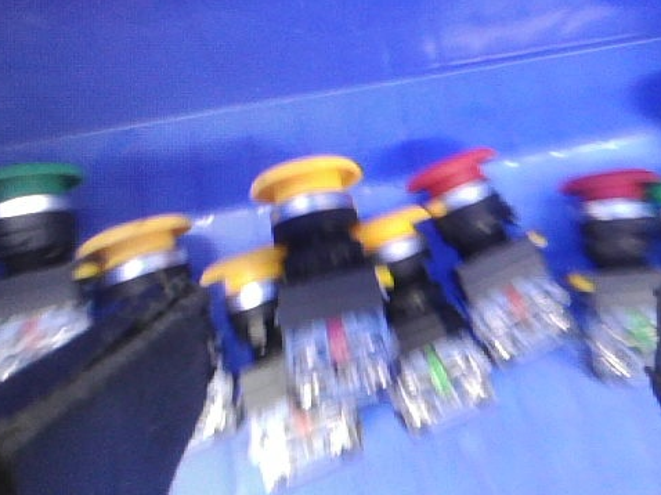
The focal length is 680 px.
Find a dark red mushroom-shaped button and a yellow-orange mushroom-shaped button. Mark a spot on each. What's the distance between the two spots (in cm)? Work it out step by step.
Dark red mushroom-shaped button: at (625, 183), depth ≈ 24.8 cm
Yellow-orange mushroom-shaped button: at (315, 174), depth ≈ 21.8 cm
Gap in the image plane ≈ 10.8 cm
Depth gap = 24.8 - 21.8 = 3.0 cm
Straight-line distance = √(gap in the image plane² + depth gap²) = √(10.8² + 3.0²) = 11.2 cm
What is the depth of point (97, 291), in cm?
22.8
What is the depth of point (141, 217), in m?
0.260
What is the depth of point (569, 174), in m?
0.282
